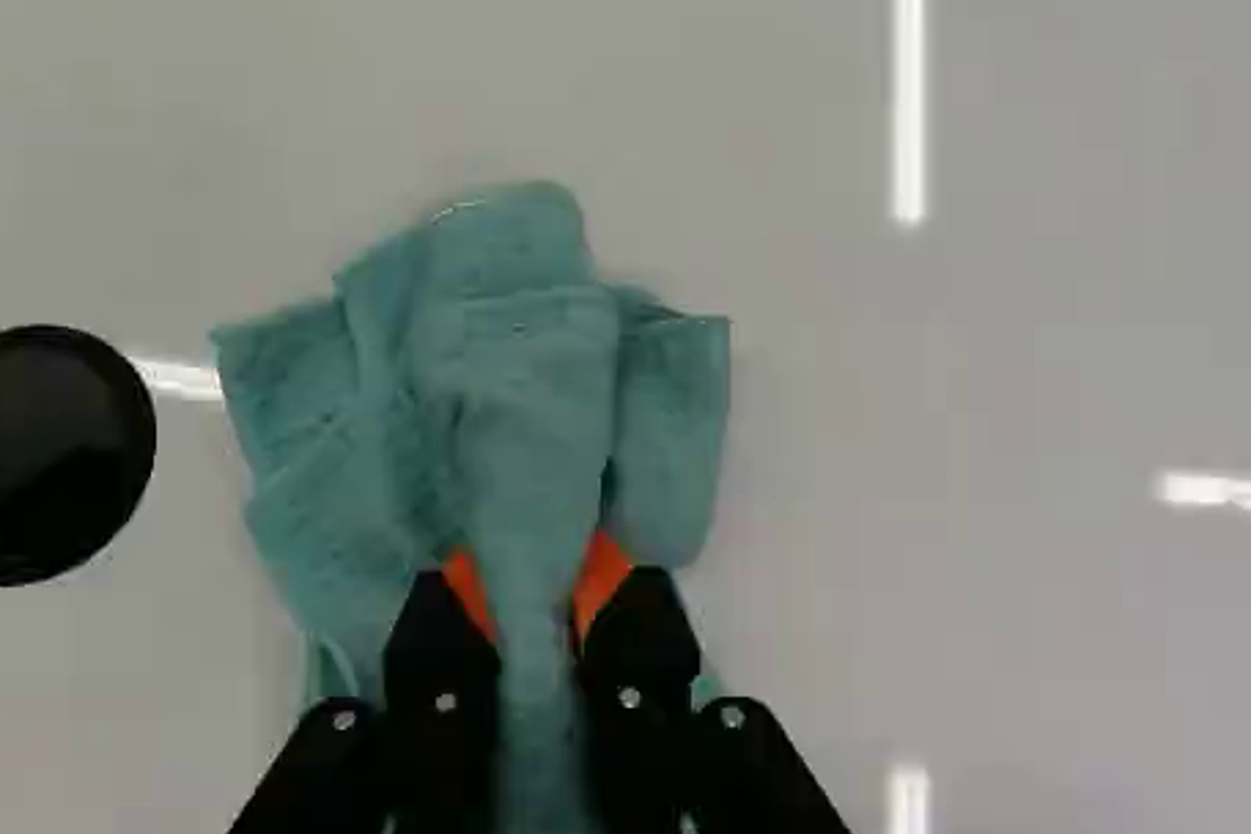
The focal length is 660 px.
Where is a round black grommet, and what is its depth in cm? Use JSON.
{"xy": [26, 456], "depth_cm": 22.3}
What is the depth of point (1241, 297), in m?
0.240
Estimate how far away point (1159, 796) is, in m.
0.203
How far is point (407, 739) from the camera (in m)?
0.118
